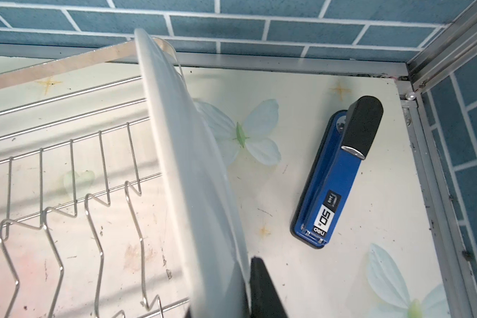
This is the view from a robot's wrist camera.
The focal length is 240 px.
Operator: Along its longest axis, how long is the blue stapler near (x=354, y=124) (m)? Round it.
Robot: 0.15 m
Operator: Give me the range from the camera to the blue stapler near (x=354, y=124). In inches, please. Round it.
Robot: 10 in
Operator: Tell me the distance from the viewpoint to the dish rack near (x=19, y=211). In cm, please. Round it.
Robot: 25 cm
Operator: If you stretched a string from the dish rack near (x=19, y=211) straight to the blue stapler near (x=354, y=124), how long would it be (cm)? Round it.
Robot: 36 cm
